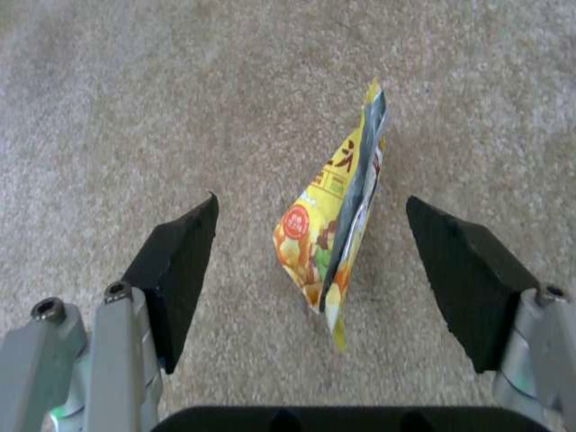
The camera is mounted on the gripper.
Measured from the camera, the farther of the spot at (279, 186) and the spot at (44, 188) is the spot at (44, 188).
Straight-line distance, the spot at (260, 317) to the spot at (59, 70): 35 centimetres.
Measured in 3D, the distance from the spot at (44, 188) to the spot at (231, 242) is 22 centimetres.
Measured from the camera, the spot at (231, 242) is 21 centimetres away.
